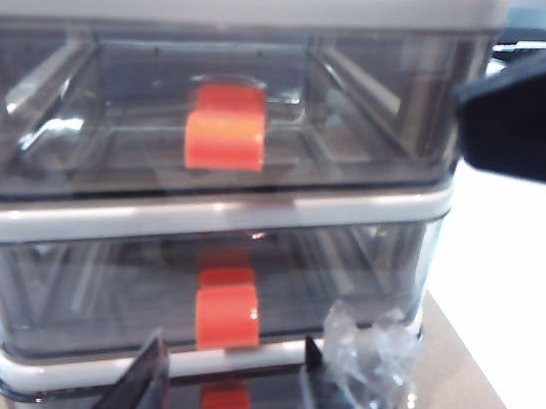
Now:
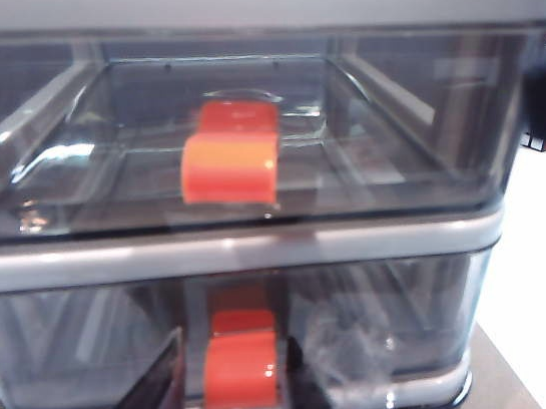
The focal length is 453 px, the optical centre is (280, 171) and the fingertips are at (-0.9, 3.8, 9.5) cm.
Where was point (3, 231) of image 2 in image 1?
[11, 188]
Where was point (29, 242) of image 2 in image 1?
[35, 199]
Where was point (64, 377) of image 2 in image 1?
[63, 326]
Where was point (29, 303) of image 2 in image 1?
[32, 254]
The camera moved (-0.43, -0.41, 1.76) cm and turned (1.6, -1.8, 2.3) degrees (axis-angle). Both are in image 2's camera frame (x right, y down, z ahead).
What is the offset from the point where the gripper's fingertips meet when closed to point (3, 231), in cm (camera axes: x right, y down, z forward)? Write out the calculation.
Same point in image 1: (11, 188)
Lens distortion: small
With the camera's turn undone = (11, 188) rotated by (-1.6, 1.8, -2.3) degrees = (31, 211)
Parallax in x = 31 - 3 = 28 px
Pixels from centre = 31 - 280 = -249 px
Depth = (focal length * move right - pixels from centre * move ahead) / parallax = (453 * (-0.43) - (-249) * 1.76) / 28 = (-194.79 - (-438.24)) / 28 = 243.45 / 28 = 8.7 cm
Right of the camera = (x - centre x) * depth / focal length = (3 - 280) * 8.7 / 453 = -5.3 cm
Down from the camera = (y - centre y) * depth / focal length = (231 - 171) * 8.7 / 453 = 1.2 cm
Offset = (right, down, depth) - fingertips = (-5.3, 1.2, 8.7) - (-0.9, 3.8, 9.5) = (-4.4, -2.6, -0.8) cm
Between the fingers? no
